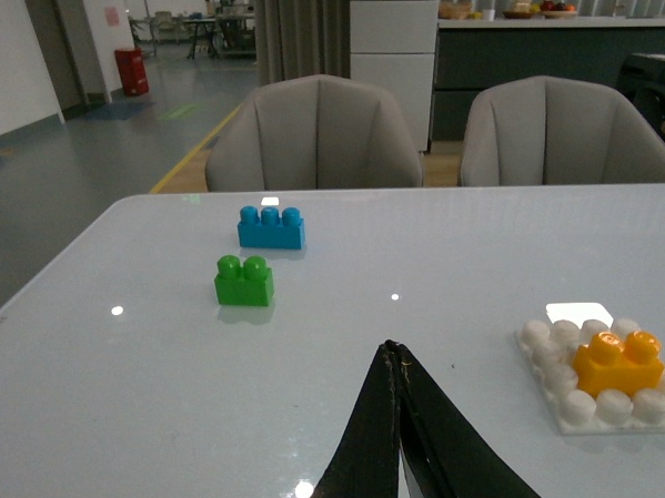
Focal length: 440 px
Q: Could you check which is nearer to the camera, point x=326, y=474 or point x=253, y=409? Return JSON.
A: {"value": "point x=326, y=474"}
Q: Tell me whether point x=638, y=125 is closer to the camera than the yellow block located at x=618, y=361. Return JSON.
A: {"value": false}
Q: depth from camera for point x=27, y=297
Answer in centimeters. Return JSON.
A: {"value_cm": 57.7}
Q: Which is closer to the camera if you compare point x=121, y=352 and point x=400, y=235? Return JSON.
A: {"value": "point x=121, y=352"}
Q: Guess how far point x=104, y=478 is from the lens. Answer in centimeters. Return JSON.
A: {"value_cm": 35.2}
